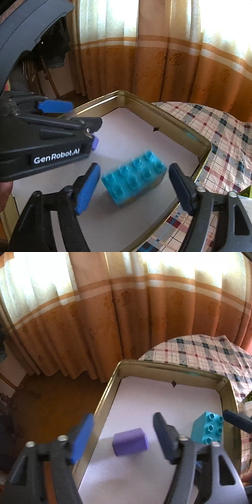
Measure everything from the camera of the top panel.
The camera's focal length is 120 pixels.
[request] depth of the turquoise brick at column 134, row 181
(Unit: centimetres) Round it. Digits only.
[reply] 10
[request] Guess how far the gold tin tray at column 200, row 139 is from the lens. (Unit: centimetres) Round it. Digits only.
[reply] 14
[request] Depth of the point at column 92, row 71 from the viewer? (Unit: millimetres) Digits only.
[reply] 1099
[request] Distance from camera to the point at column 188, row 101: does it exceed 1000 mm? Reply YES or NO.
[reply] NO
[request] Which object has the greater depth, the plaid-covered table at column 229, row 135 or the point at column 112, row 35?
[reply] point at column 112, row 35
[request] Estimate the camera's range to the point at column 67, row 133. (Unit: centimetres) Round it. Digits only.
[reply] 7
